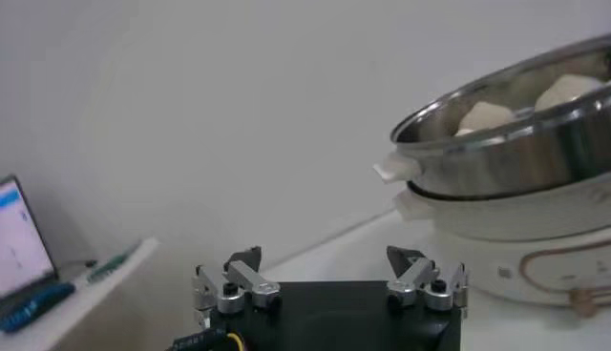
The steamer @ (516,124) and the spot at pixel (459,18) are 486 mm apart.
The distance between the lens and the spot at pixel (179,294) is 787 mm.
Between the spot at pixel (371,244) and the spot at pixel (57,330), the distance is 515 mm.
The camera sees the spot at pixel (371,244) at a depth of 642 mm.
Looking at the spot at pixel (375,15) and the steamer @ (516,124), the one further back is the spot at pixel (375,15).
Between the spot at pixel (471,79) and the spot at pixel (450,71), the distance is 51 mm.
